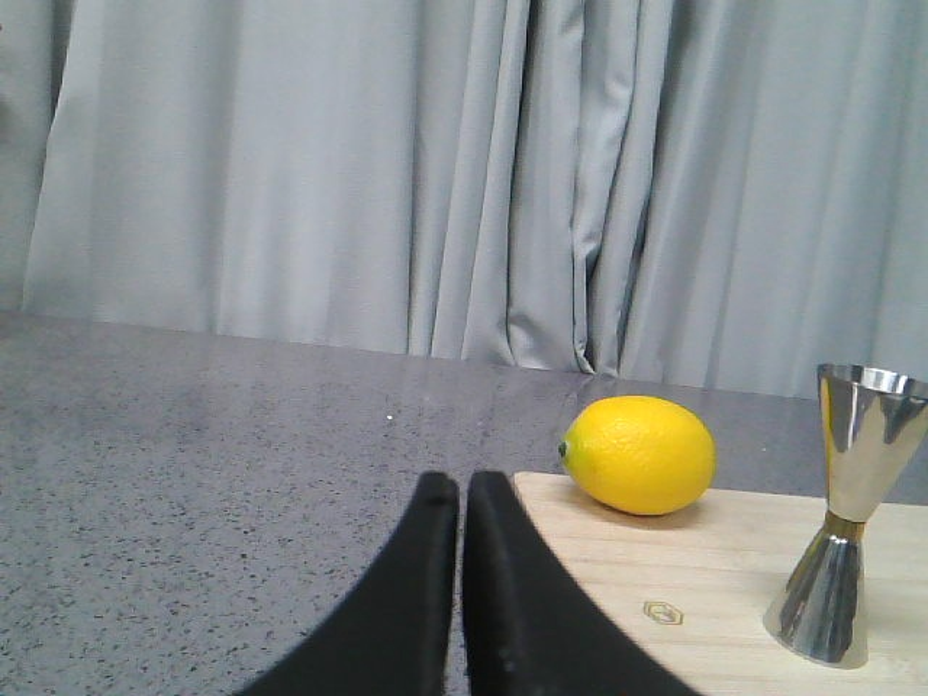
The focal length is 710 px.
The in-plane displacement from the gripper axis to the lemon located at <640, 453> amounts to 95 mm to the right and 125 mm down.
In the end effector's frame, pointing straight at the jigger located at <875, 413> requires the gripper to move down.
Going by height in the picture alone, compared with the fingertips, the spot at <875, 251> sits higher.
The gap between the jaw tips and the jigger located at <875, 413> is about 224 mm.
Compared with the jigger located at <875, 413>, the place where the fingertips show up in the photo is lower.
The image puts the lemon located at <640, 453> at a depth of 374 mm.
